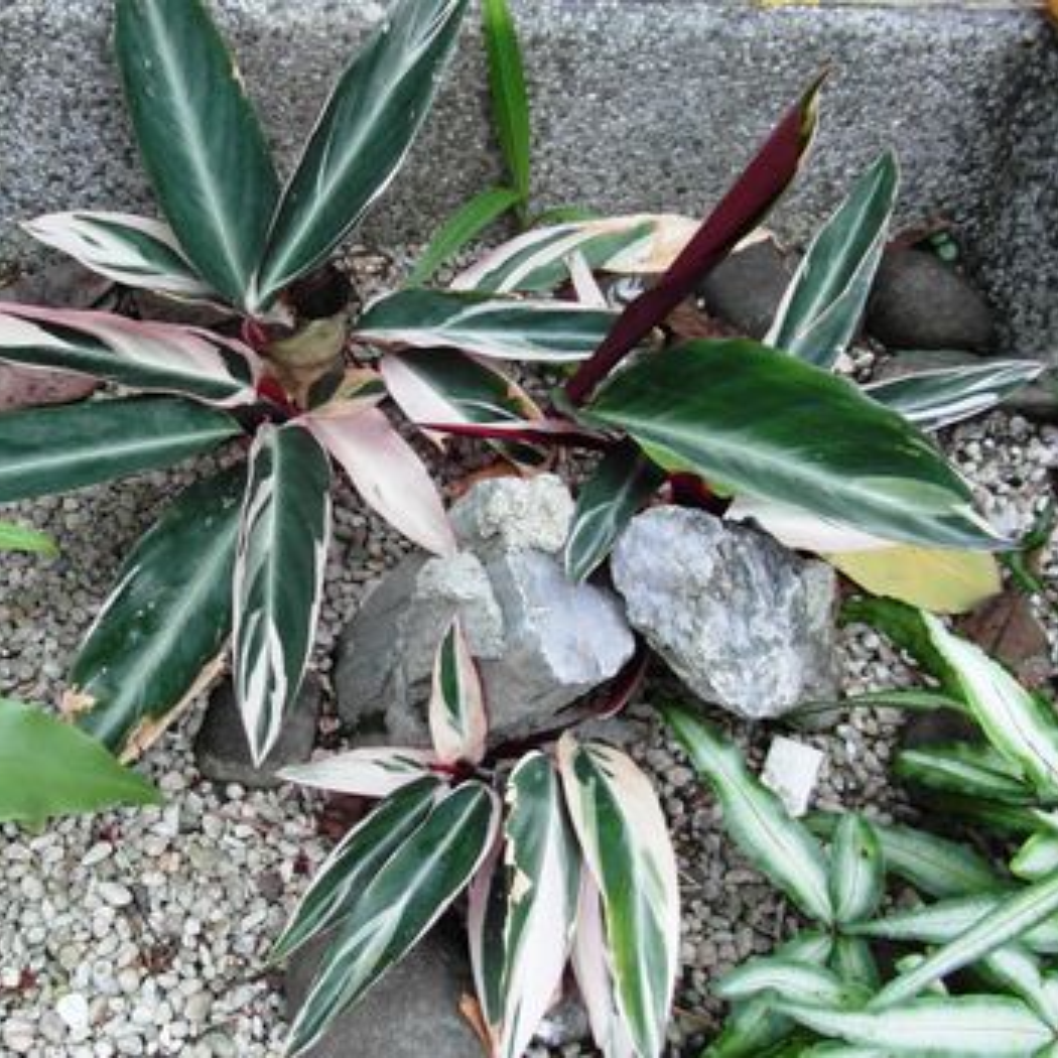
As the crow flies, the yellowing leaf at pixel column 923, row 575 to the large gray rock at pixel column 730, row 609 is 0.2 m.
Lengthwise, the broad green leaf at pixel column 793, row 439 comes in at around 0.2 m.
As for the broad green leaf at pixel column 793, row 439 and the yellowing leaf at pixel column 923, row 575, the farther away is the yellowing leaf.
Measured from the camera, the large gray rock at pixel column 730, row 609 is 1.2 m away.
